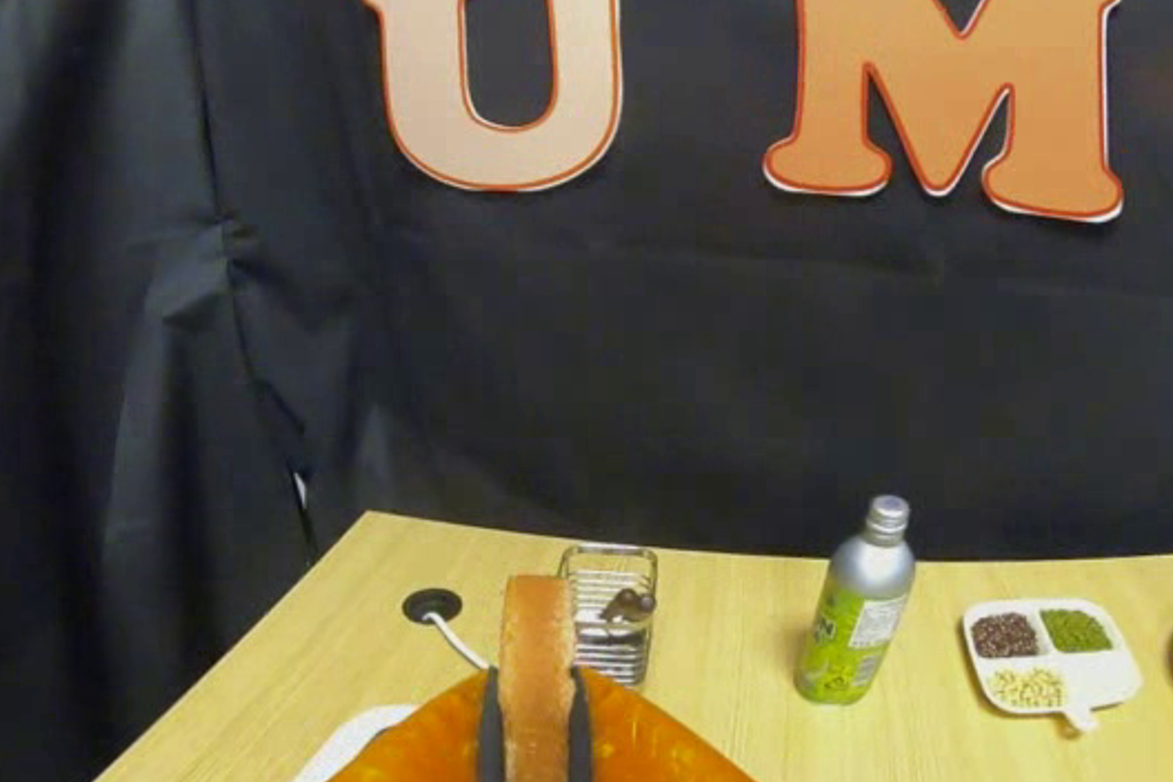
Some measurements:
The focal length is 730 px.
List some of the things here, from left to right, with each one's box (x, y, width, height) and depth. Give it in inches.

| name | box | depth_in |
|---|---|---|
| green silver bottle | [798, 495, 117, 209] | 17.6 |
| white divided plate | [958, 598, 184, 135] | 16.8 |

